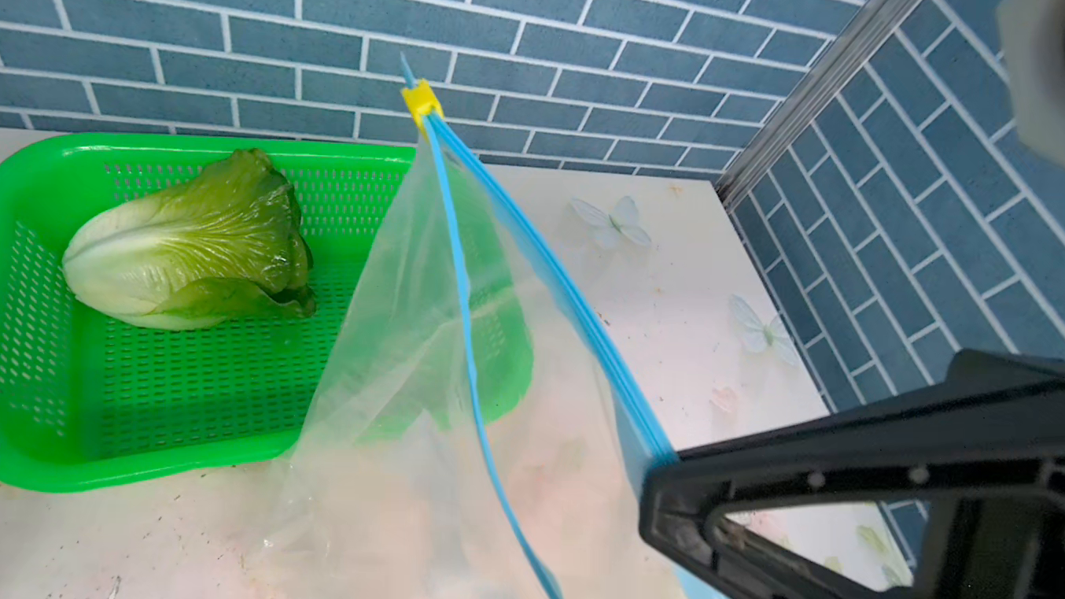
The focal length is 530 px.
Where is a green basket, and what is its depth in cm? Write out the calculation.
Location: (104, 401)
Edges: (171, 472), (187, 137)
Span in the image = √((187 - 171)² + (472 - 137)²) = 335 px
True span ≈ 25.3 cm
Depth = focal length × true span / span in the image = 530 × 25.3 / 335 = 40.0 cm
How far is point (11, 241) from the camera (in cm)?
36.5
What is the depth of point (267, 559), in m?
0.40
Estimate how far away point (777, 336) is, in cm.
70.8
